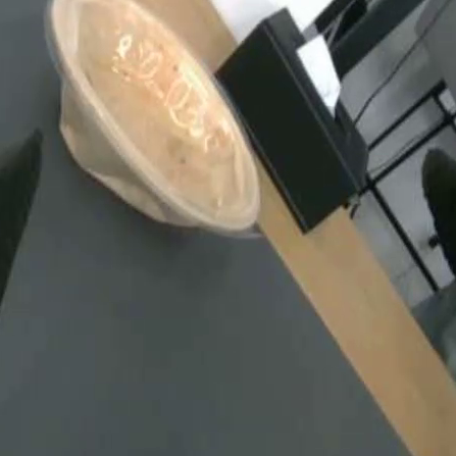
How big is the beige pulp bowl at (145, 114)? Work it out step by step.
Physical size ≈ 13.9 cm
Edges: (83, 168), (203, 66)
Size in the image = √((203 - 83)² + (168 - 66)²) = 157 px
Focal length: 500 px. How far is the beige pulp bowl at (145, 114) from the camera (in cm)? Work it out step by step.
Distance = focal length × physical size / size in the image = 500 × 13.9 / 157 = 44.3 cm
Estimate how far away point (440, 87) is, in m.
2.55
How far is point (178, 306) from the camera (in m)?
0.41
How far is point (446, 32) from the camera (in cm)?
184.5
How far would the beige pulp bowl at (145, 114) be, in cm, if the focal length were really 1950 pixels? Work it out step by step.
Distance = focal length × physical size / size in the image = 1950 × 13.9 / 157 = 172.6 cm
